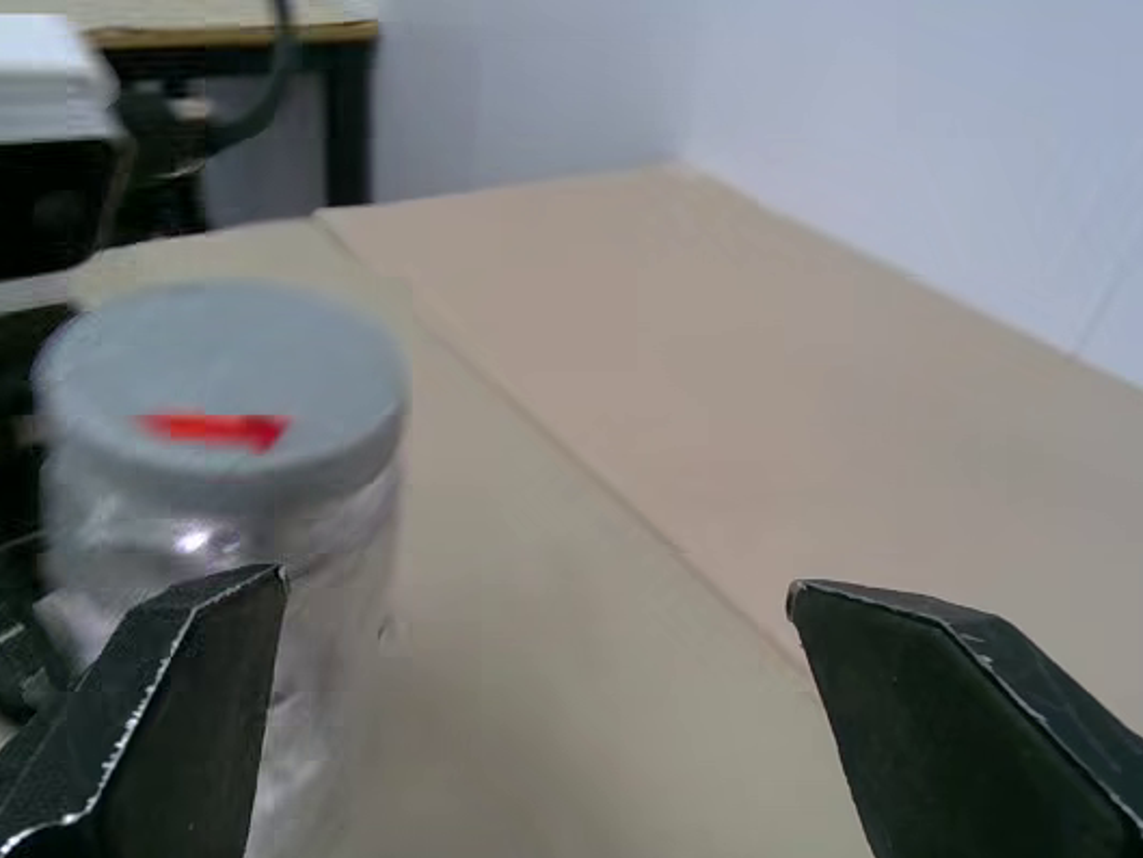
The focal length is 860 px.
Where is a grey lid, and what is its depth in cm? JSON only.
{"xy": [225, 346], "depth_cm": 12.7}
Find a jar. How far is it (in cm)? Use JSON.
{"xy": [225, 420], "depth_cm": 11.2}
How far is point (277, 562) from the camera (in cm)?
11.6
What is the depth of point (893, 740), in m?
0.081
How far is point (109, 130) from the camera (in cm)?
14.8
